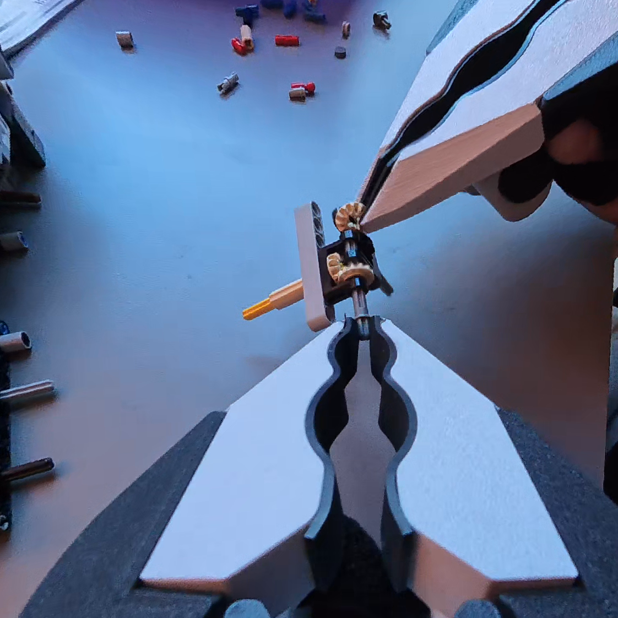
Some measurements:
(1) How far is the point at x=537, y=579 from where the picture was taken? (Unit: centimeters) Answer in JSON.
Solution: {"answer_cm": 6}
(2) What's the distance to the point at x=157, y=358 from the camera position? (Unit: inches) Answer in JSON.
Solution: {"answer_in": 8}
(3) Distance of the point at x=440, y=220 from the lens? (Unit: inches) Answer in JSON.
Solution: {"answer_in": 9}
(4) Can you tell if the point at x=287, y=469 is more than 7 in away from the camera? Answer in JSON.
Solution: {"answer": false}
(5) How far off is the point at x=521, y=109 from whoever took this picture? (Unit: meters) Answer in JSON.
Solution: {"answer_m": 0.13}
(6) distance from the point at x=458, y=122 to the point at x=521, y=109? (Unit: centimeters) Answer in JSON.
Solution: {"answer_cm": 2}
